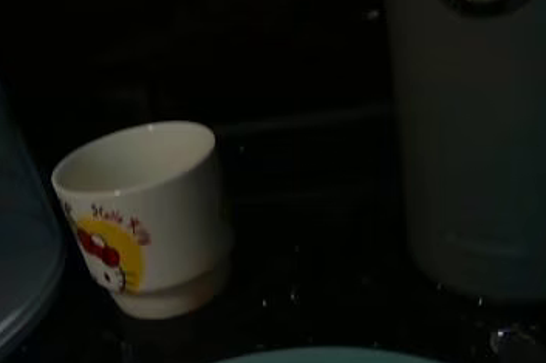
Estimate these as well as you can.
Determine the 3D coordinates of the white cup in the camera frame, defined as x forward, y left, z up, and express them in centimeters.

30.4, 6.0, 3.6

